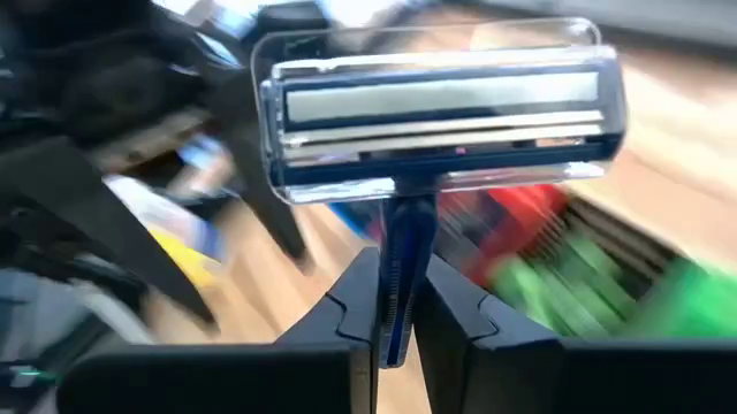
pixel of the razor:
column 438, row 109
